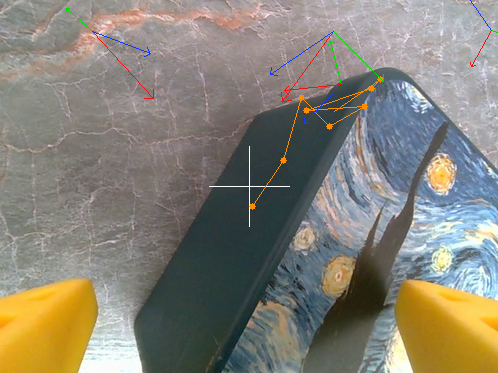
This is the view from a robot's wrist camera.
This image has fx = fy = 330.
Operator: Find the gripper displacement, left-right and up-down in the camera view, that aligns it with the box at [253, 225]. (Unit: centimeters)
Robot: The offset is 0.2 cm right and 1.8 cm up.
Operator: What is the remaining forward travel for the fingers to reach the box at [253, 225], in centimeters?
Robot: Around 1.0 cm forward.
